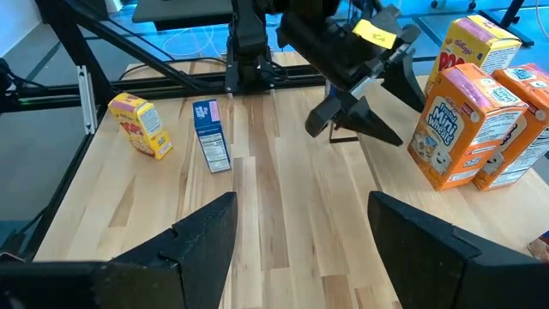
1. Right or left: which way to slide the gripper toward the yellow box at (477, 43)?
right
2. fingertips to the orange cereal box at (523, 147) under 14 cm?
no
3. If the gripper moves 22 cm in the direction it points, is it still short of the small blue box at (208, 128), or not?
yes
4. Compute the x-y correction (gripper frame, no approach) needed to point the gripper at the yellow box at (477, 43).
22.3 cm right; 6.5 cm up
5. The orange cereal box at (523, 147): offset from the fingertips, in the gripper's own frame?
22.6 cm right; 3.1 cm down; 15.7 cm forward
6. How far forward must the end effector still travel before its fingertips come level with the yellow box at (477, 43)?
25.5 cm
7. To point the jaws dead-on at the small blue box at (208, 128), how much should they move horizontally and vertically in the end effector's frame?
12.8 cm left; 6.5 cm down
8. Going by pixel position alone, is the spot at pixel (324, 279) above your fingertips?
no
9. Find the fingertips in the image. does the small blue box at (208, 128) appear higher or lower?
higher
